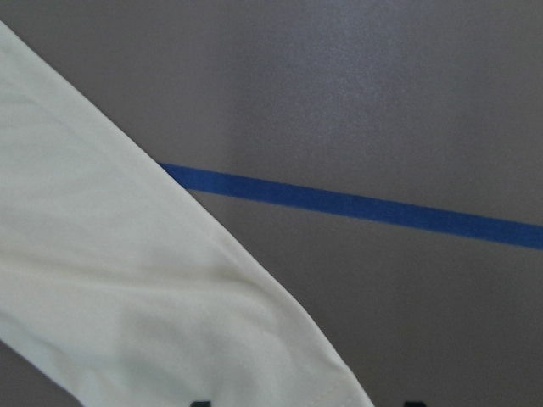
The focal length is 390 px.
Q1. So how far away from us is point column 355, row 384 in this picture?
A. 3.9 inches B. 16.4 inches C. 6.2 inches D. 10.1 inches
A1. C

Q2. Straight-line distance, point column 271, row 241 to point column 355, row 384?
A. 2.7 inches B. 4.9 inches C. 1.4 inches
A2. A

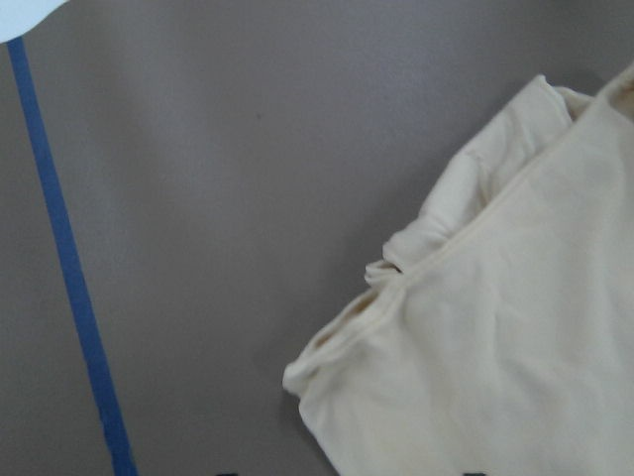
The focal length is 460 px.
Q3. So how far away from us is point column 26, row 54 in this picture?
A. 1.5 inches B. 6.2 inches C. 3.1 inches D. 12.6 inches
A3. D

Q4. Straight-line distance, point column 26, row 54 to point column 549, row 301?
A. 14.8 inches B. 26.9 inches C. 49.1 inches D. 8.1 inches
A4. A

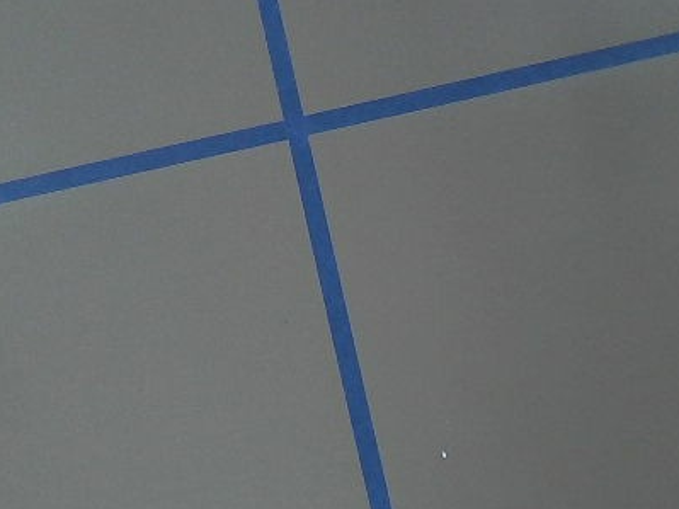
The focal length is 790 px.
Q5. So how far away from us is point column 2, row 125 in this picture?
A. 5.9 inches B. 9.7 inches C. 16.0 inches
A5. C

Q6. Straight-line distance, point column 288, row 254 to point column 230, row 443?
A. 6.2 inches B. 3.8 inches
A6. B

